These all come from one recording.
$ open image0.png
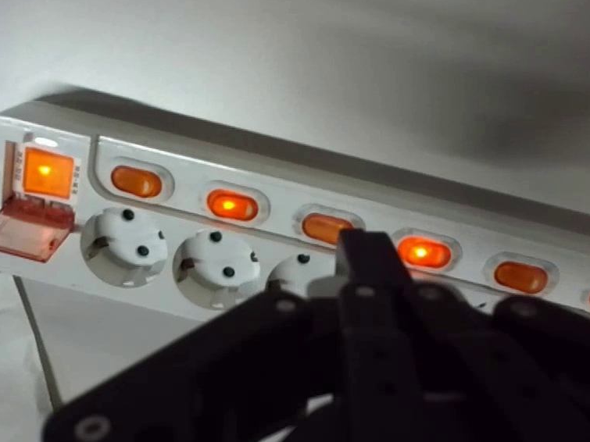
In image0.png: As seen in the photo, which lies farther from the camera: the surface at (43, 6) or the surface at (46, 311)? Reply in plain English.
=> That's the surface at (46, 311).
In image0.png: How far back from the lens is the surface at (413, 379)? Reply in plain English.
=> Depth: 94 mm.
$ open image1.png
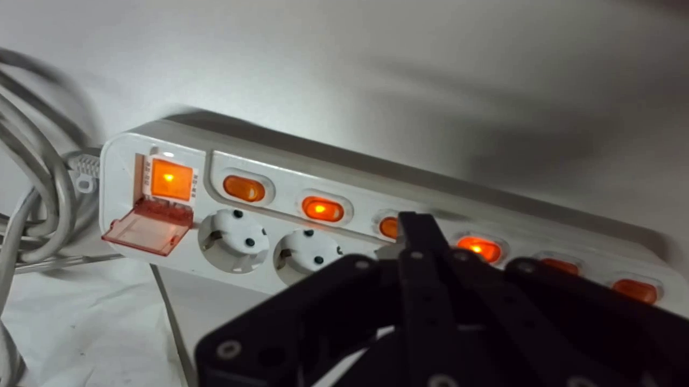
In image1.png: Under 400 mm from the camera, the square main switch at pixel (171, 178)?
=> Yes.
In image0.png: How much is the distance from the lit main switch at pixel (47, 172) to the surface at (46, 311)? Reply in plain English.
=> The distance is about 102 mm.
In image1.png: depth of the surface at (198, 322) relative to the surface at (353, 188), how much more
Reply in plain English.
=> It's 84 mm farther away.
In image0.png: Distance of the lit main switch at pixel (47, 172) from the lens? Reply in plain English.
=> Estimated at 244 mm.
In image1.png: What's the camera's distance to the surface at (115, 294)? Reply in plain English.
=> Roughly 276 mm.
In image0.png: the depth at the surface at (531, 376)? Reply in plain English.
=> 96 mm.
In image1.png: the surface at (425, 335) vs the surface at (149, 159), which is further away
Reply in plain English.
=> My answer is the surface at (149, 159).
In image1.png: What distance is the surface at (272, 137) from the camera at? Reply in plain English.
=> Looks like 232 mm.
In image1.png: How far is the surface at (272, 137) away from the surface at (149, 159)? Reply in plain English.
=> Roughly 66 mm.
